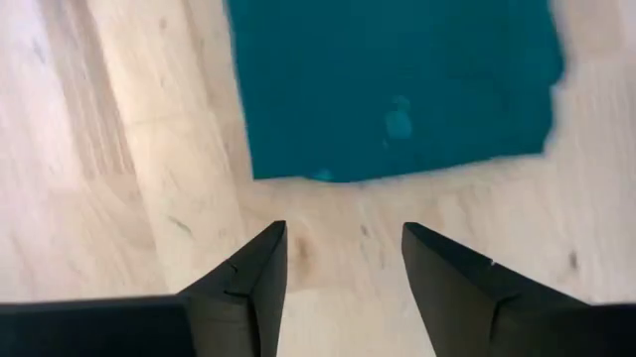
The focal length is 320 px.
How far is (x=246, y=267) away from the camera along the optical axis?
7.2 centimetres

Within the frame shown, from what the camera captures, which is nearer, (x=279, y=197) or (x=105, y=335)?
(x=105, y=335)

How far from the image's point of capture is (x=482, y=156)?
0.497 feet

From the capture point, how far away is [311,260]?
163 millimetres

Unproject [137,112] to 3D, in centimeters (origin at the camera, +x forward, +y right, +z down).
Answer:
(16.0, -9.1, -3.4)

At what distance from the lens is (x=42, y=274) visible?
0.17 metres

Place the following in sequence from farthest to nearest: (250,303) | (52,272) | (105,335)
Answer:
1. (52,272)
2. (250,303)
3. (105,335)

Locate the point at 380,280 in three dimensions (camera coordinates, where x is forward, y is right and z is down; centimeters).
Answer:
(16.2, 3.1, 5.1)

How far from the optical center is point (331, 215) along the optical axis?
0.524 feet

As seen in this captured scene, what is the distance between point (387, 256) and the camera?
160 mm

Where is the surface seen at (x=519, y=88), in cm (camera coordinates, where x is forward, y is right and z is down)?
(14.7, 9.2, -4.2)

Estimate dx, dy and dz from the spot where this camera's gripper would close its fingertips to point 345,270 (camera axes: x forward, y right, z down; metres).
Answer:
(0.053, 0.002, 0.027)

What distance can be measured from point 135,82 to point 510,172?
18.8 cm

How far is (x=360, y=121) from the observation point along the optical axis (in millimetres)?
151

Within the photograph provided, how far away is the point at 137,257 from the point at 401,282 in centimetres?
13.8

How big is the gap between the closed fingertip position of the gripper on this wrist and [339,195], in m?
0.05

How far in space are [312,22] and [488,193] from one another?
0.381ft

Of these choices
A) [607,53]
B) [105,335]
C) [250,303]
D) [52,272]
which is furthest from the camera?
[52,272]

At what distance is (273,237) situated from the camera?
90 mm

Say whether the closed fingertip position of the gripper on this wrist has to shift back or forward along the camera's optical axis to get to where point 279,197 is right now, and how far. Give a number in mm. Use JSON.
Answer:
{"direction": "forward", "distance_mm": 51}

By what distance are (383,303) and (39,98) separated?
20.4cm

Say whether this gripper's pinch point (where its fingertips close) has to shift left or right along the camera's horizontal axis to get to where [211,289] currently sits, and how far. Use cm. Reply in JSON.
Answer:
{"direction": "left", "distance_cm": 3.1}

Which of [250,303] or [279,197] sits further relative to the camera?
[279,197]

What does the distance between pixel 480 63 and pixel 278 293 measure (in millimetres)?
133

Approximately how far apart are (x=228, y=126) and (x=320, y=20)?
6.6 cm

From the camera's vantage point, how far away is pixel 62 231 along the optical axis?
0.555 ft
